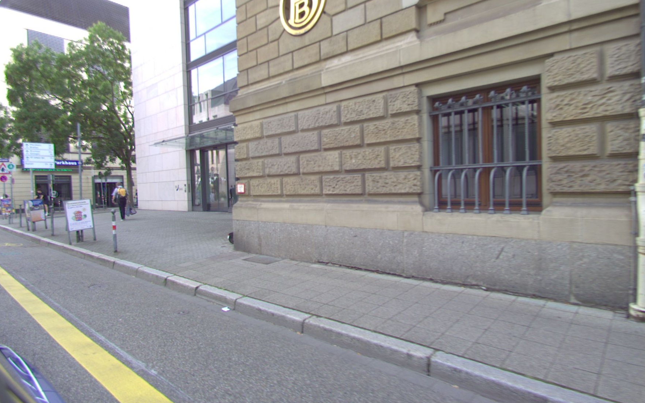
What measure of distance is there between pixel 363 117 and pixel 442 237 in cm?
219

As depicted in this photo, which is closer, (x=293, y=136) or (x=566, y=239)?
(x=566, y=239)

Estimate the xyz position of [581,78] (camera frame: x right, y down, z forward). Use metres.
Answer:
(2.83, -1.30, 3.97)

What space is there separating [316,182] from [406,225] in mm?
1926

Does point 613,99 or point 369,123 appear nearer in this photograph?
point 613,99

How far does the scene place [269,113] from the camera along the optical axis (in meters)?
7.36

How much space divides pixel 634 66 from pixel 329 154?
4.04 meters

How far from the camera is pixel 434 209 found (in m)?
5.25

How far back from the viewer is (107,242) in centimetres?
1068

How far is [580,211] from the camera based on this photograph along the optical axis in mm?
3942

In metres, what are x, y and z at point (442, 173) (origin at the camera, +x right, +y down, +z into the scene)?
(1.75, -0.40, 5.37)

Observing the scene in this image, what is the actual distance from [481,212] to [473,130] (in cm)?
111

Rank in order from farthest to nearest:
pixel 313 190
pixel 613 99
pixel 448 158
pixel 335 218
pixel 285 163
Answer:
pixel 285 163
pixel 313 190
pixel 335 218
pixel 448 158
pixel 613 99

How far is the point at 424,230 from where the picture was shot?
515 cm

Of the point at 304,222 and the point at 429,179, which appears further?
the point at 304,222

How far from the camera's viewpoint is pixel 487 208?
476 centimetres

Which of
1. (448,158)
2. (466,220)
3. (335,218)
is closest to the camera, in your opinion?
(466,220)

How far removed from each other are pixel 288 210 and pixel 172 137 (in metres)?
16.7

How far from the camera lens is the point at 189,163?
20348 millimetres

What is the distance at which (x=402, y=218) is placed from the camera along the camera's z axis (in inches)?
211

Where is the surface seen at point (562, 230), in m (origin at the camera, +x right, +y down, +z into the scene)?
(2.66, 0.31, 4.06)

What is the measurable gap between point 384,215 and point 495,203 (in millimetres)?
1538

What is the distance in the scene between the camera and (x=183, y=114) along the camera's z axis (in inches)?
792
